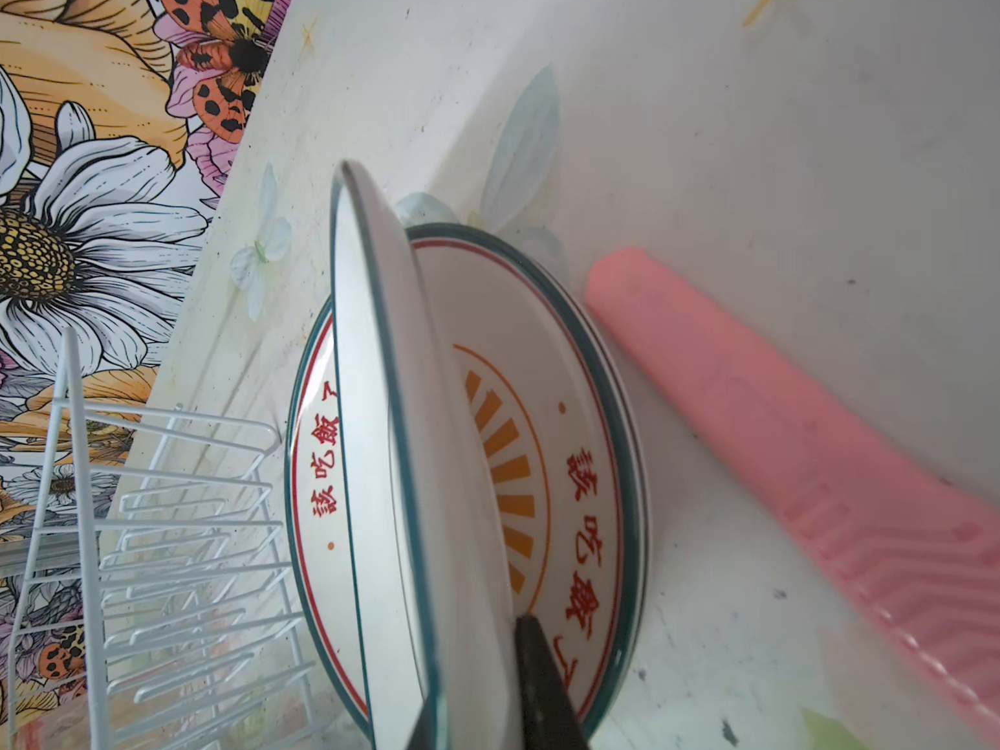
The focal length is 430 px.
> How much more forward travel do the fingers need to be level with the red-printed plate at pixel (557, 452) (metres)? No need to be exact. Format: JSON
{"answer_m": 0.06}
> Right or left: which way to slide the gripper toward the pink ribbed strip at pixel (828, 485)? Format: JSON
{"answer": "right"}
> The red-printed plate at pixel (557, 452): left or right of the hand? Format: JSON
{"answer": "right"}
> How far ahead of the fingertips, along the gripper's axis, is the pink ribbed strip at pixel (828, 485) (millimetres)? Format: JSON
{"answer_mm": 18}
